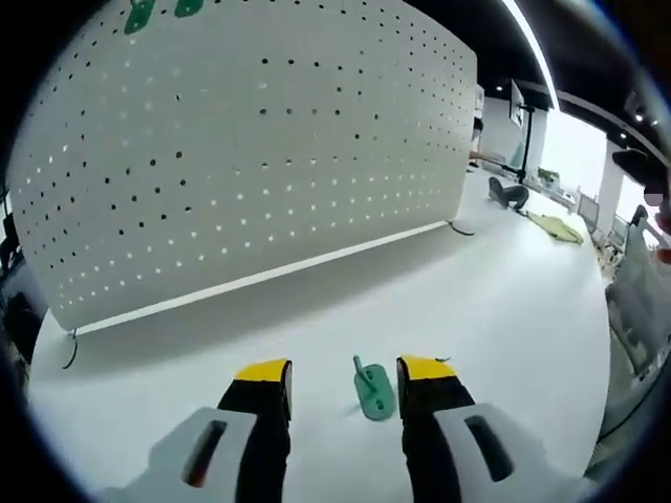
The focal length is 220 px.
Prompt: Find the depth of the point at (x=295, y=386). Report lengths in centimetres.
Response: 14.3 centimetres.

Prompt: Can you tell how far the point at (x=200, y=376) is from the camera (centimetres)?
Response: 13.5 centimetres.

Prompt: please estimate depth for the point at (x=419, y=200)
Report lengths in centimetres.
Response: 32.8 centimetres.

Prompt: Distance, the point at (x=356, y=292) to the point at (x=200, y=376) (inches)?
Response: 6.9 inches.

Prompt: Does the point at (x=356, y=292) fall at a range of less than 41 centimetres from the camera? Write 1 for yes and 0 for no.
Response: 1

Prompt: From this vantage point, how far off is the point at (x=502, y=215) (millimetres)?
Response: 511 millimetres.

